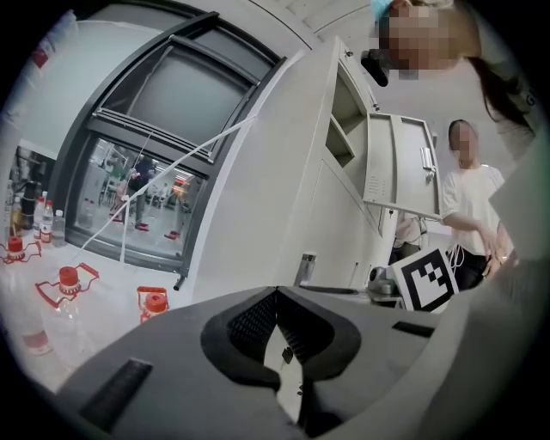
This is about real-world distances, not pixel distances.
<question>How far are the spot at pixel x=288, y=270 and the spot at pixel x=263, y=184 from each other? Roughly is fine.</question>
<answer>Around 16 centimetres, point to point.</answer>
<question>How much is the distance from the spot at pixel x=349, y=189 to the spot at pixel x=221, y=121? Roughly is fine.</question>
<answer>99 centimetres or so.</answer>
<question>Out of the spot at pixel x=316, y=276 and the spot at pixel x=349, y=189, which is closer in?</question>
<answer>It looks like the spot at pixel x=316, y=276 is nearer.</answer>
